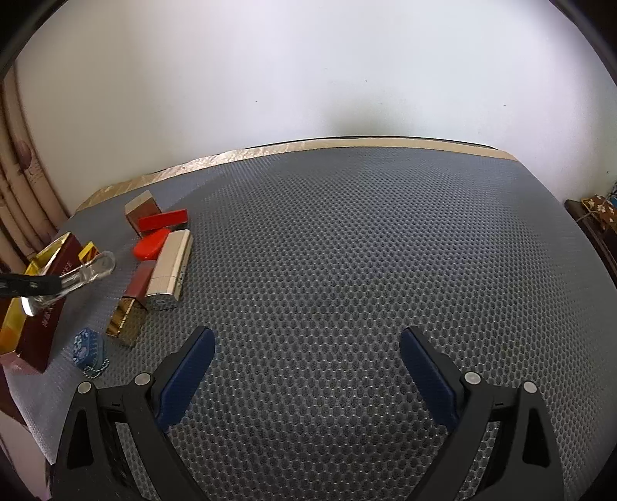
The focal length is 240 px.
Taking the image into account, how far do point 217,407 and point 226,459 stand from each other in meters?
0.04

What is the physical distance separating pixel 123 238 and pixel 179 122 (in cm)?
29.8

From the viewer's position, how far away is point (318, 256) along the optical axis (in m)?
0.23

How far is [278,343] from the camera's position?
17.1 cm

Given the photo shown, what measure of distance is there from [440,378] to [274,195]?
0.931ft

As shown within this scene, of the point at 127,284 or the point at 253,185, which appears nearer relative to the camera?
the point at 127,284

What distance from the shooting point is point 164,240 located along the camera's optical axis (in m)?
0.24

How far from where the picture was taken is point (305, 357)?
16.3 cm

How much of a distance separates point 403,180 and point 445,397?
305 mm

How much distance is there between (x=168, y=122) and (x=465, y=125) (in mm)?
653

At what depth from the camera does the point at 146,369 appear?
0.16 meters

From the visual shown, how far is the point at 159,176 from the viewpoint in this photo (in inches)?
17.07

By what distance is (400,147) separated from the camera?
367 millimetres

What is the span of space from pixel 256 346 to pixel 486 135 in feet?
1.92

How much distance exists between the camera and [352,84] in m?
0.34

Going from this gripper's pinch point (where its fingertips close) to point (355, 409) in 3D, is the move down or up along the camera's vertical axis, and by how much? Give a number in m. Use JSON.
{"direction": "down", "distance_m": 0.059}

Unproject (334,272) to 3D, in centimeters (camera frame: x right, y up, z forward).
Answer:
(2.4, -0.6, 21.3)

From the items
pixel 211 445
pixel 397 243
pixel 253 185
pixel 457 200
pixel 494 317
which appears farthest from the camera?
pixel 253 185

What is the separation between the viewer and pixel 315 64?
12.29 inches

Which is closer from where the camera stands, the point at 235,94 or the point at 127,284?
the point at 127,284

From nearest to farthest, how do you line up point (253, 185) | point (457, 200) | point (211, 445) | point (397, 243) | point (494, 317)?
1. point (211, 445)
2. point (494, 317)
3. point (397, 243)
4. point (457, 200)
5. point (253, 185)

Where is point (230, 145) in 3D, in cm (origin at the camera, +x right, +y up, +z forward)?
(-17.0, 26.3, 45.5)

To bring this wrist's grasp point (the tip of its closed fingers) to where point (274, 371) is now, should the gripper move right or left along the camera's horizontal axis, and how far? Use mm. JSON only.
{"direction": "left", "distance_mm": 25}

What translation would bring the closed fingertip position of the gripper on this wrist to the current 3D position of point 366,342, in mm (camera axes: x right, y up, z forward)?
(42, -20, 35)

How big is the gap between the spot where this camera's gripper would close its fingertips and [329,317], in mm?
57

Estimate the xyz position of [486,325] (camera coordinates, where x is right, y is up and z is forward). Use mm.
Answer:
(149, -50, 152)
